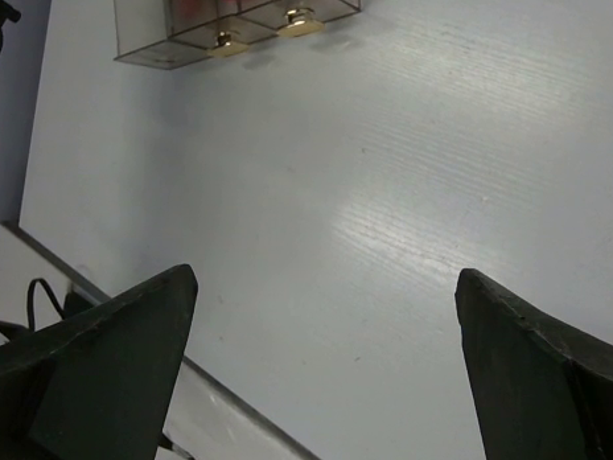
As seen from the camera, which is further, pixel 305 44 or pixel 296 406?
pixel 296 406

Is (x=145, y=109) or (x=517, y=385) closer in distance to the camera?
(x=517, y=385)

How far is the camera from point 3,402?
0.231 feet

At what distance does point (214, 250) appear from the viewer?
0.54m

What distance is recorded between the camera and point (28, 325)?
74.7cm

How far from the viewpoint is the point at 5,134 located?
73.9cm

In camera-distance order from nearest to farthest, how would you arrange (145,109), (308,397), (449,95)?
(449,95), (308,397), (145,109)

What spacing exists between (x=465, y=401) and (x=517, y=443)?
12.93 inches

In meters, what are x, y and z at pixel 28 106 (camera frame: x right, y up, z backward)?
(-0.389, 0.174, -0.744)

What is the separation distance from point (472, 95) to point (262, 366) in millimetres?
319

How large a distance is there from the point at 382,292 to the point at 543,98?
0.20 metres

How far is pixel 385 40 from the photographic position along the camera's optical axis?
40.9cm

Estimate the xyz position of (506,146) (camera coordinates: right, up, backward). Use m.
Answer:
(0.144, 0.060, -0.361)

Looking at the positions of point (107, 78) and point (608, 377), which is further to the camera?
point (107, 78)

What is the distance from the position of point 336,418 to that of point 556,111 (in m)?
0.32

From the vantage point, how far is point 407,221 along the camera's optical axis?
1.352 ft

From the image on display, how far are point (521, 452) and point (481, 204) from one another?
0.30m

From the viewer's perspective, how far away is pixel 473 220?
0.38 metres

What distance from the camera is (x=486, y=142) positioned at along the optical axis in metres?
0.37

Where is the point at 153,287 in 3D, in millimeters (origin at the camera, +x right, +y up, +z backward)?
(-36, -13, -125)

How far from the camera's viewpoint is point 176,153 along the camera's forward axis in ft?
1.84

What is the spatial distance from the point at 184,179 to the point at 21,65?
13.50 inches

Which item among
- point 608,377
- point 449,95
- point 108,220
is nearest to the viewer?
point 608,377
